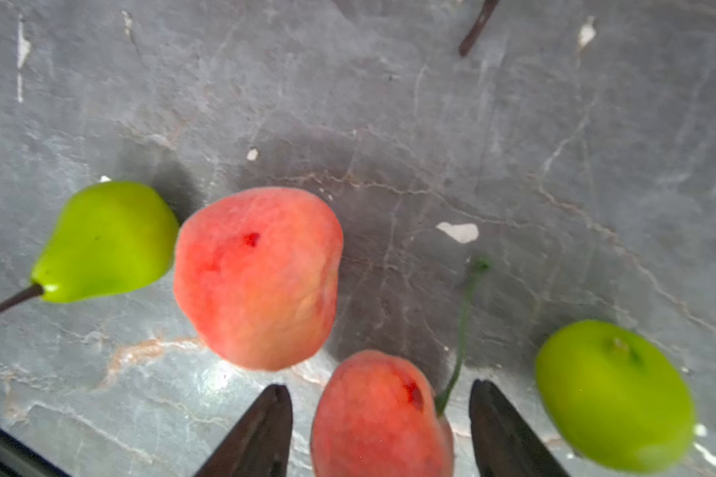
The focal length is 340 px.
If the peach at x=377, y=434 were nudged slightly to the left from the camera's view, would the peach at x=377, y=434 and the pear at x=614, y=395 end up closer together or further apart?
further apart
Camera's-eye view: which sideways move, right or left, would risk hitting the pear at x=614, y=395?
right
